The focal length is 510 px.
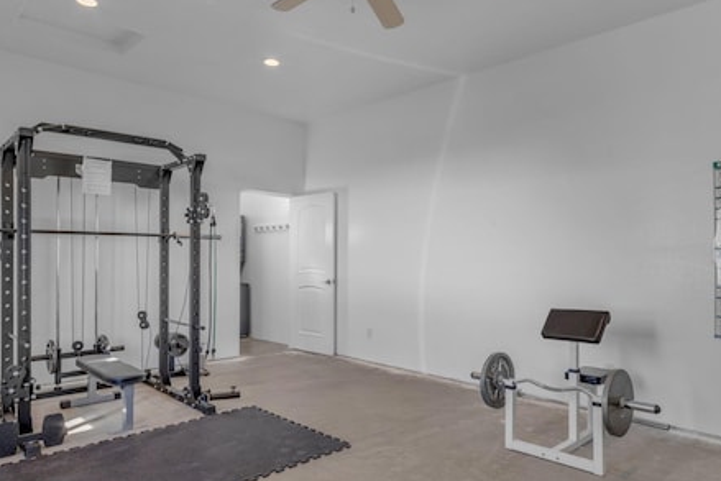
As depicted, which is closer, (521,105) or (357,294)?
(521,105)

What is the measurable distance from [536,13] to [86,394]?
4667mm

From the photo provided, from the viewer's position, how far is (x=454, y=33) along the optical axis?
4.07 m

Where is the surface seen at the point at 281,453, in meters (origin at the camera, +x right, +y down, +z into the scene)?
(-0.47, 1.30, 3.05)

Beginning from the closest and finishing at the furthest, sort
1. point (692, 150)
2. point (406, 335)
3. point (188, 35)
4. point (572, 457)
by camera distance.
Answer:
1. point (572, 457)
2. point (692, 150)
3. point (188, 35)
4. point (406, 335)

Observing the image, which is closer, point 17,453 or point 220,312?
point 17,453

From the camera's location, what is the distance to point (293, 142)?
22.0 feet

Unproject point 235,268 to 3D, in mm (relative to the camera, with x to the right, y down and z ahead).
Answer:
(-1451, 343, 6080)

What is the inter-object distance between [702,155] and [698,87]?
18.2 inches

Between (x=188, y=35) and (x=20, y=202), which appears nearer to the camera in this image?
(x=20, y=202)

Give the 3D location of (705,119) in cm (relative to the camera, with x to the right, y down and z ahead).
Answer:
(235, -82, 339)

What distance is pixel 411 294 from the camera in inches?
209

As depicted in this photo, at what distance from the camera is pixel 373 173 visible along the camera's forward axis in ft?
19.0

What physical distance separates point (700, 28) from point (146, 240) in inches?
203

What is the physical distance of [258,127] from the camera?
6361mm

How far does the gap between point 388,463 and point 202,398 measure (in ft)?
5.91

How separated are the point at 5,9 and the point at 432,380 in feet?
14.9

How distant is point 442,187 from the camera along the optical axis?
16.7 ft

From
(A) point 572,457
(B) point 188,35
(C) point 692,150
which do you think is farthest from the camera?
(B) point 188,35

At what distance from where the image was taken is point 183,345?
4749mm

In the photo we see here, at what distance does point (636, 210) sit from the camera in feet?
12.1

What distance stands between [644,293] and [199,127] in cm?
474

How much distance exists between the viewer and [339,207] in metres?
6.21
